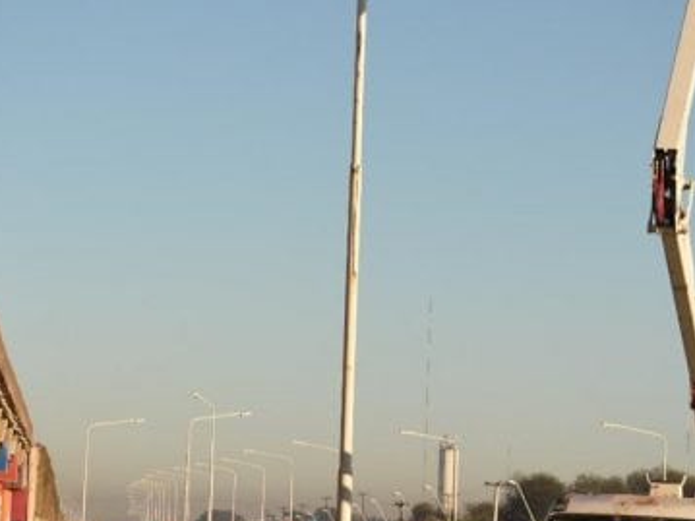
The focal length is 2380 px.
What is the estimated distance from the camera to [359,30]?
3079cm

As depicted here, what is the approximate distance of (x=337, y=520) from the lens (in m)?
28.2

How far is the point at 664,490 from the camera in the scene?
23.3 meters

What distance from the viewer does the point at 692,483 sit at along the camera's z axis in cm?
2619

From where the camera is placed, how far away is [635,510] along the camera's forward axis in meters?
22.1

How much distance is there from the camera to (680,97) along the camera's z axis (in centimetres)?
2425

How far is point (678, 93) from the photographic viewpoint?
24295 mm

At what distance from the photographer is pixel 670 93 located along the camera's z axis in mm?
24341

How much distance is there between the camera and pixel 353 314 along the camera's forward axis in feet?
97.5
